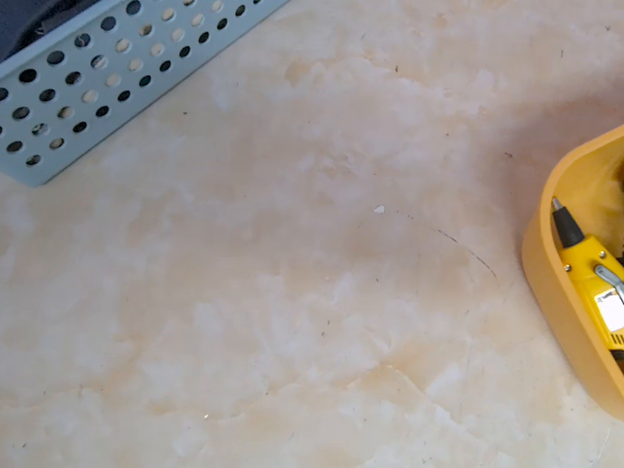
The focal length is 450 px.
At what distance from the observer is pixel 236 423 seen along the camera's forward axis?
266mm

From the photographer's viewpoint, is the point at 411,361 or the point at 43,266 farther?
the point at 43,266

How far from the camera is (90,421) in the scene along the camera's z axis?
275mm

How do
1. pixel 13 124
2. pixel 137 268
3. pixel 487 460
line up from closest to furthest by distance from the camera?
1. pixel 487 460
2. pixel 13 124
3. pixel 137 268

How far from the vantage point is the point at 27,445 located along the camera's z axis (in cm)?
27.4

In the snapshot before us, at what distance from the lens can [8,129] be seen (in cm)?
27.1

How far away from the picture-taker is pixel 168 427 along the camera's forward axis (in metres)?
0.27

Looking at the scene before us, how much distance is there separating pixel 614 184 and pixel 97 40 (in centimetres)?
31.9

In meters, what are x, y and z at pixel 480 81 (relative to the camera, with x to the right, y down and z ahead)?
(0.124, -0.104, 0.319)

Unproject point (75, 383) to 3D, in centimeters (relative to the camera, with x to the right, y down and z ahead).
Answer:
(-12.6, 7.9, 28.2)

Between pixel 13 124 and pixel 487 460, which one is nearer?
pixel 487 460

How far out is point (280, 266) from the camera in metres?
0.29

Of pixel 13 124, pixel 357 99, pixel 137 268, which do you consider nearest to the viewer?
pixel 13 124

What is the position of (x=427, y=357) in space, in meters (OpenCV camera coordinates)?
(0.071, 0.071, 0.266)

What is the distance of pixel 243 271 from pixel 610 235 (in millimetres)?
240

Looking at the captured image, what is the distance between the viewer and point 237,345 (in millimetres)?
279

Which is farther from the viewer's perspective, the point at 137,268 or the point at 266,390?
the point at 137,268

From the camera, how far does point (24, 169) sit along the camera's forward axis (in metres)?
0.30

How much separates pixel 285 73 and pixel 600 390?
276mm

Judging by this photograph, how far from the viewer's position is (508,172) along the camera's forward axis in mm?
296

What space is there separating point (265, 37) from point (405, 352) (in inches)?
8.91

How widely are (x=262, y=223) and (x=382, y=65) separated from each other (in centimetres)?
13.8

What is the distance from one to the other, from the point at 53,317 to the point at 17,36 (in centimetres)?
13.8
